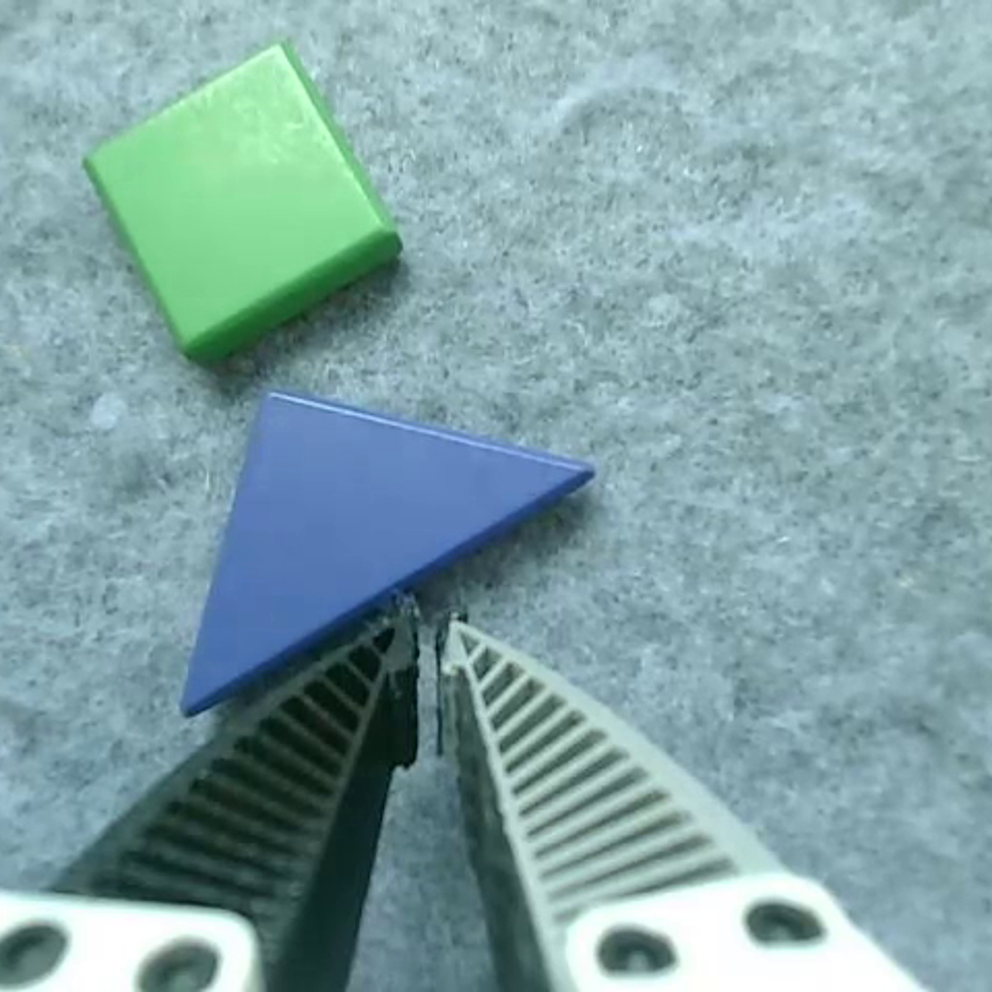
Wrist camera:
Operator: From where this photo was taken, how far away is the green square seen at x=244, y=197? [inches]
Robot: 5.3 inches or so.
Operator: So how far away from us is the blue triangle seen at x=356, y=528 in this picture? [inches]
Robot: The depth is 5.0 inches.
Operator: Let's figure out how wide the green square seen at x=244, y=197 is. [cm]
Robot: It measures about 3.5 centimetres.
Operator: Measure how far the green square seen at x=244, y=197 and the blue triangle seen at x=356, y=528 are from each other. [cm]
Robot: Roughly 5.1 centimetres in a straight line.
